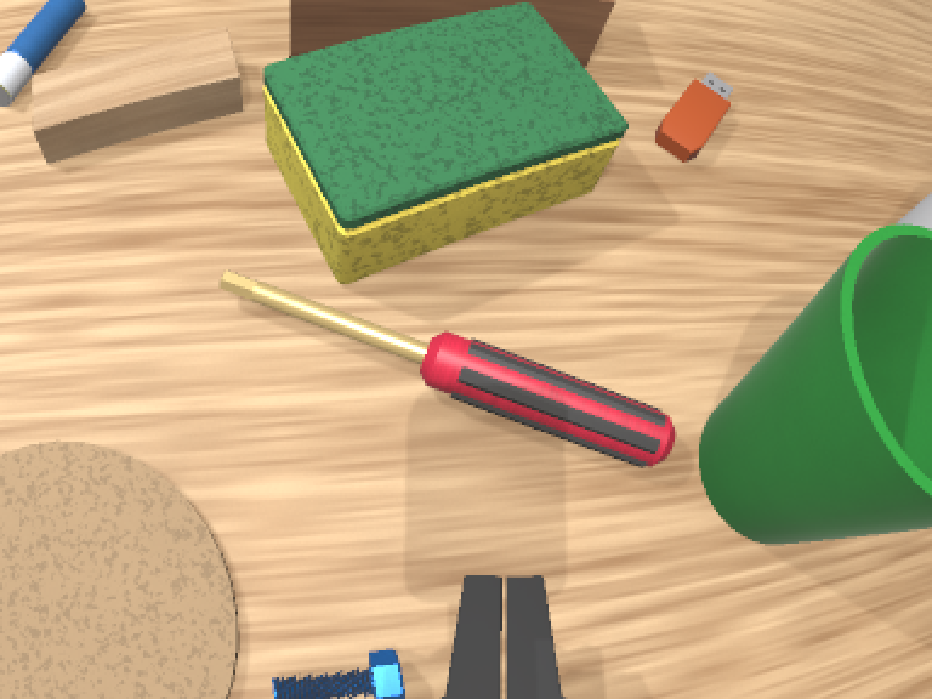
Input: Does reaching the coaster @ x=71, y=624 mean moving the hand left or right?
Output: left
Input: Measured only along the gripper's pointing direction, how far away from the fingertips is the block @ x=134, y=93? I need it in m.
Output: 0.108 m
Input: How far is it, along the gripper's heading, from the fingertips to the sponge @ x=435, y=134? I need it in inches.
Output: 3.6 in
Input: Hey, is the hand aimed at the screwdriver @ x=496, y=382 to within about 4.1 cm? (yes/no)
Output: yes
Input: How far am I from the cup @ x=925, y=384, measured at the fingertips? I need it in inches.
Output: 5.1 in
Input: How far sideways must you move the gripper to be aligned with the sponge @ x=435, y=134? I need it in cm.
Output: 1.8 cm to the left
